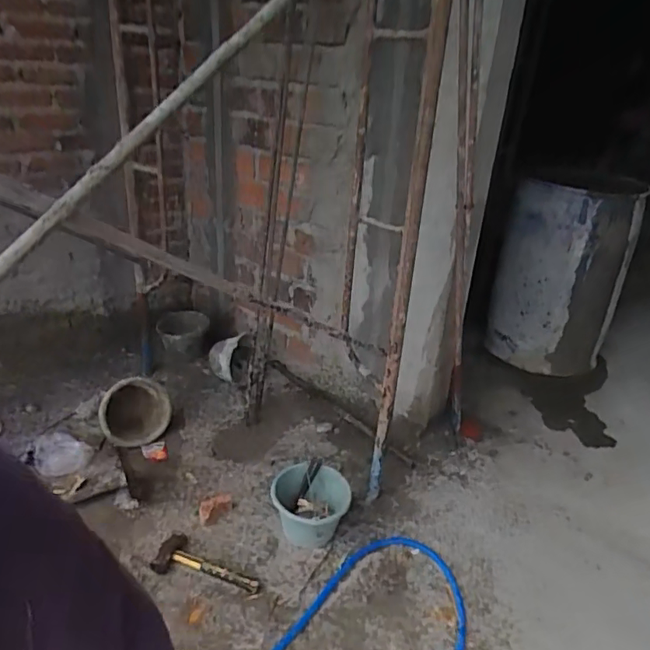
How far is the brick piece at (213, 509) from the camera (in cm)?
167.5
